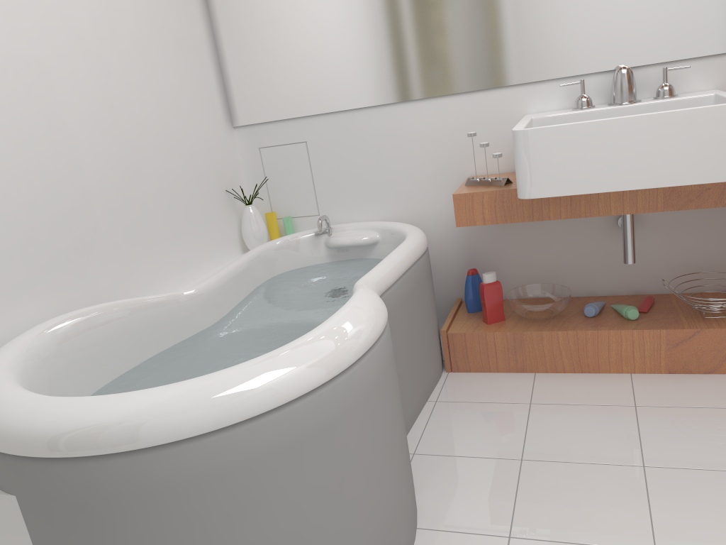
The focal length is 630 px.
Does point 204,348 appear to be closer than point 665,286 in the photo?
Yes

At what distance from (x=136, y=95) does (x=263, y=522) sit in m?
1.64

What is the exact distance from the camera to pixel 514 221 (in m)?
2.22

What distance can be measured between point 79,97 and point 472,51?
142 cm

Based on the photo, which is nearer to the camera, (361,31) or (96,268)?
(96,268)

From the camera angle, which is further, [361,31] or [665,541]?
[361,31]

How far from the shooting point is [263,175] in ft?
9.44

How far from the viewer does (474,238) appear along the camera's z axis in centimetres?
265

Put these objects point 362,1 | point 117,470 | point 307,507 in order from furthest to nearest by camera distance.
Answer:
1. point 362,1
2. point 307,507
3. point 117,470

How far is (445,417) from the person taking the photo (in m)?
2.17

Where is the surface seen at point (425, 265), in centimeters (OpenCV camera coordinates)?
(23, -3, 232)

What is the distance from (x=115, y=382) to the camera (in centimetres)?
181

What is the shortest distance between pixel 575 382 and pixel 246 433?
1485mm

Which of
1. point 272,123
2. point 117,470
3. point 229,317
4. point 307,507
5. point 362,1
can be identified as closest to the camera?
point 117,470

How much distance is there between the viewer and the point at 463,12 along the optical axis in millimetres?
2381

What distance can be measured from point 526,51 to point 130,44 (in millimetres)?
1442

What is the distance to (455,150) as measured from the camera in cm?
256

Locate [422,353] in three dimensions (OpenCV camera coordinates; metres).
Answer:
(0.21, 0.29, 2.25)

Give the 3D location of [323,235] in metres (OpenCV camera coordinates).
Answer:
(-0.17, -0.16, 2.72)

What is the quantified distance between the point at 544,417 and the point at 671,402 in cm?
41

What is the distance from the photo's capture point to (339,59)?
8.48ft

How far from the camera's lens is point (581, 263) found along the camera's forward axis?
255cm

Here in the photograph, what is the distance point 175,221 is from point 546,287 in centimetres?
149
